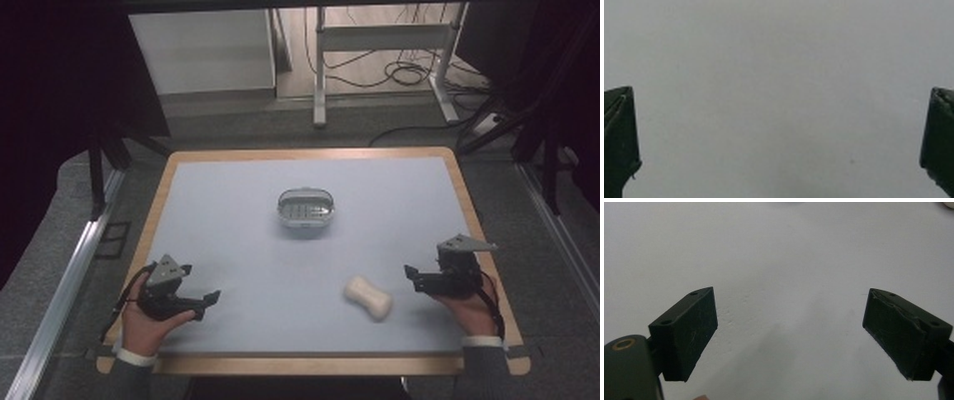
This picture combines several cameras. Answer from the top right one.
Operator: what's the real distance the surface at (874,58) to the surface at (766,18)
I need it in centimetres.
Robot: That's roughly 5.9 cm.
Operator: how far away is the surface at (768,14) from the surface at (771,147)
I need it in centimetres.
Robot: Around 7.6 cm, point to point.
Operator: what is distance of the surface at (879,22) to the camera
I need it in centimetres.
Robot: Its depth is about 19.3 cm.
Operator: Looking at this photo, would you say the surface at (611,122) is nearer to the camera than the surface at (771,147)?
Robot: yes
Operator: Work out how far the surface at (766,18) is from the camera's viewpoint. I need it in centimetres.
Robot: That's 19.0 cm.
